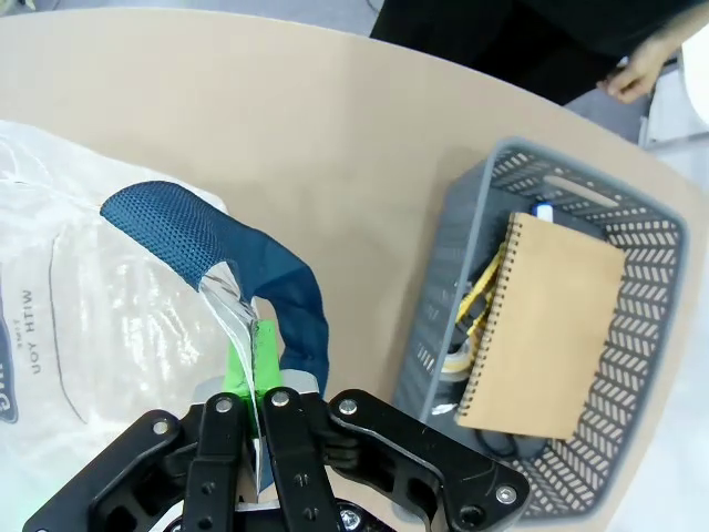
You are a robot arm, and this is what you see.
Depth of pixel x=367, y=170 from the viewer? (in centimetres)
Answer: 37.7 centimetres
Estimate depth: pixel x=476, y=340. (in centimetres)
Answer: 36.3 centimetres
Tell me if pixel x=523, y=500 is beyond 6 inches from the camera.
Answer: no
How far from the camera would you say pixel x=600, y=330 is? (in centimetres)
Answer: 35.3 centimetres
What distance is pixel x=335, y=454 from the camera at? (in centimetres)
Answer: 10.5 centimetres
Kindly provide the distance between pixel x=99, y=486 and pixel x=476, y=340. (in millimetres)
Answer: 340 millimetres
